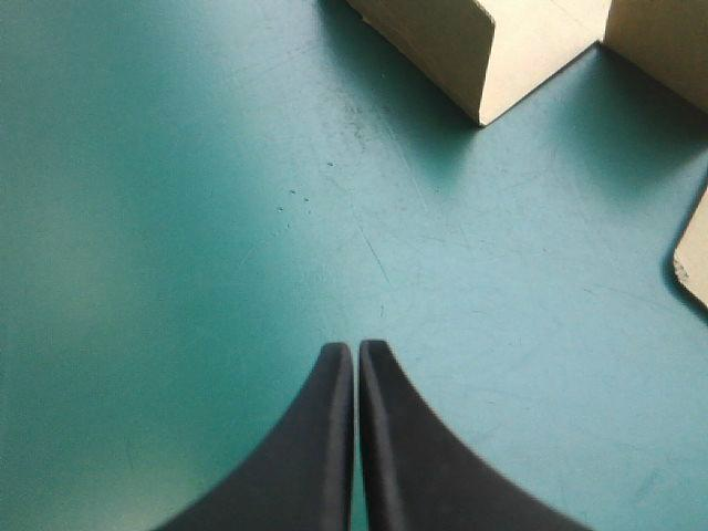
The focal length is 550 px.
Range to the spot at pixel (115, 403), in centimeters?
~29.1 centimeters.
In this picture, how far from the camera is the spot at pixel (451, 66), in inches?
~13.2 inches.
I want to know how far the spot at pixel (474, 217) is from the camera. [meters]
~0.325 meters.
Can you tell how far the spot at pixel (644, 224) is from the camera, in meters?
~0.319 meters.
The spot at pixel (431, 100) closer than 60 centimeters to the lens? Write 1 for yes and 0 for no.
1
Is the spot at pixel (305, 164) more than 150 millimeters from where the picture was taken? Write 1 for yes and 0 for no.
1
